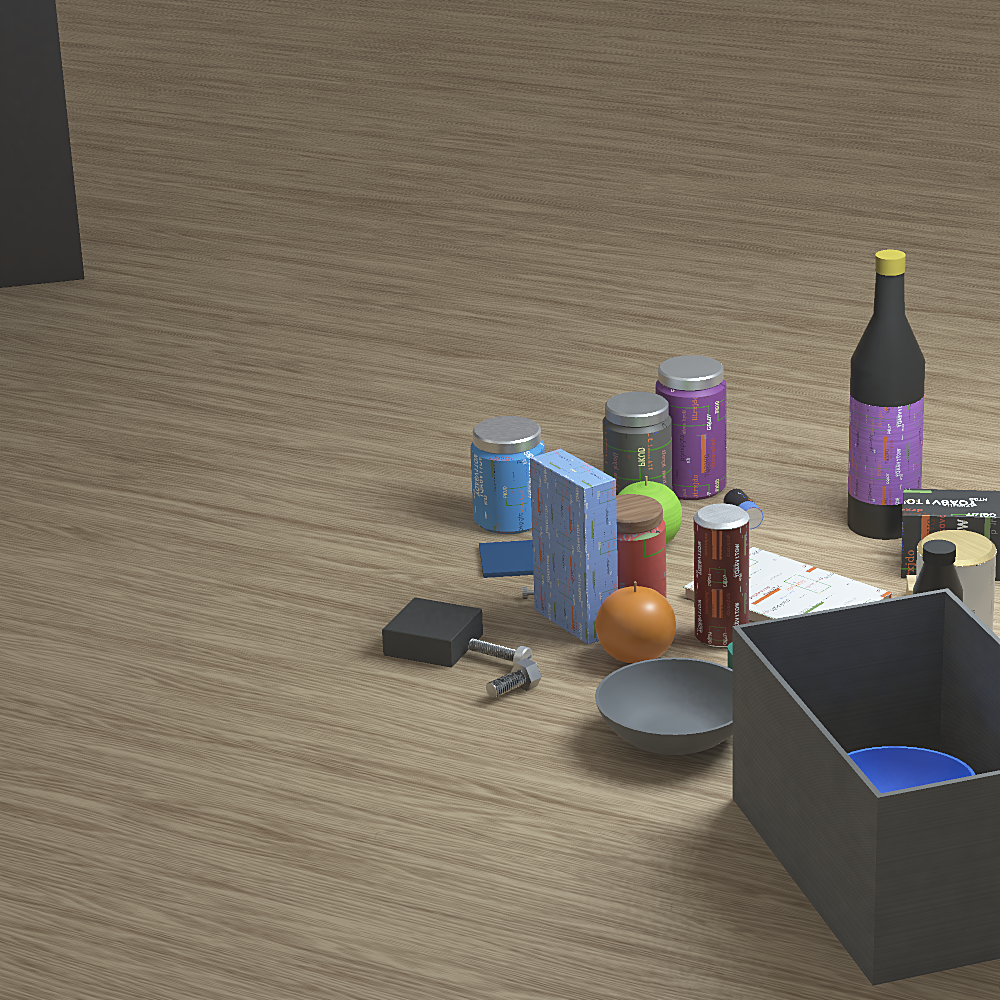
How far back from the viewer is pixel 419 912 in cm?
225.9

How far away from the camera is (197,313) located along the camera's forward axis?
3544 millimetres

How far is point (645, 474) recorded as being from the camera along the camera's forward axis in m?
2.893

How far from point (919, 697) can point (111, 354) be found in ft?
4.488

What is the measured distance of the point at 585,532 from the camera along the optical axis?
8.610 ft

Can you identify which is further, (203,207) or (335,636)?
(203,207)

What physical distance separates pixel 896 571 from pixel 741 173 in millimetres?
1312

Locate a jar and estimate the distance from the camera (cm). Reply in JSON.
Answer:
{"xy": [504, 472], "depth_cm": 287.3}

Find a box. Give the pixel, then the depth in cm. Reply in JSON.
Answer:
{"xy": [432, 632], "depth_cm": 264.7}

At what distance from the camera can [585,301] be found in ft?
11.594

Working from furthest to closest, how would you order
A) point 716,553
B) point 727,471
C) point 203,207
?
1. point 203,207
2. point 727,471
3. point 716,553

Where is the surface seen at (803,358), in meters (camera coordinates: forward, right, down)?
(3.330, 0.368, -0.171)

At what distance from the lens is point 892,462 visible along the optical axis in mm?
2828

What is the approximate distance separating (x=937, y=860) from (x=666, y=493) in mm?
798

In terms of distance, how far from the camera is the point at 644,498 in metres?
2.700

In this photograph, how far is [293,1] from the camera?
498.3 cm

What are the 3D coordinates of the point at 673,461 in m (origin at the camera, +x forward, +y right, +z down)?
(2.952, 0.186, -0.041)

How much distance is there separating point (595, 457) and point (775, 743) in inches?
33.69

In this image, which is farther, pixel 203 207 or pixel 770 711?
pixel 203 207
